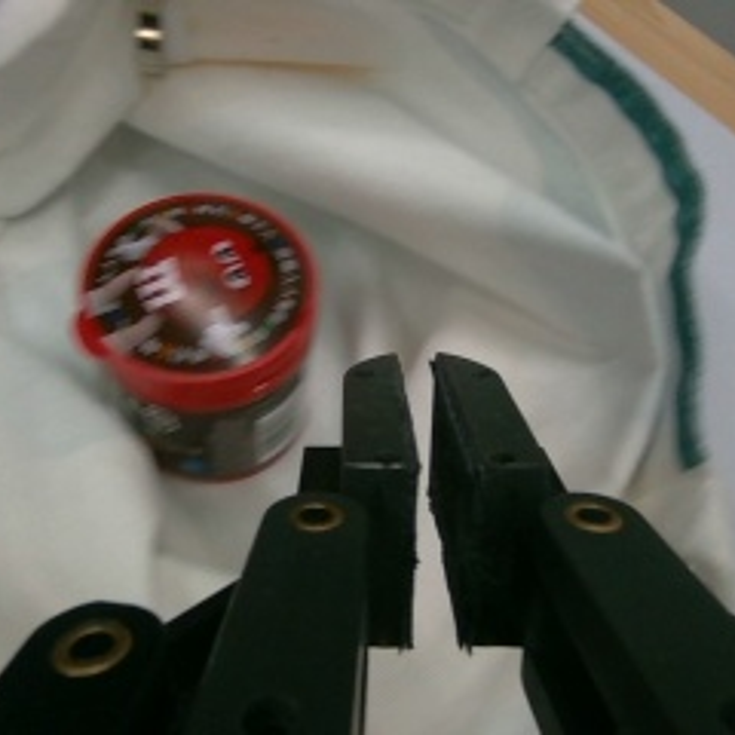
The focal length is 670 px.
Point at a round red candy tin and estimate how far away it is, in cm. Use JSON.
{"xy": [197, 316], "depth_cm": 17.2}
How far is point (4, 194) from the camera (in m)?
0.252
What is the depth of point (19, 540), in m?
0.173
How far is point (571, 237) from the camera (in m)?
0.177
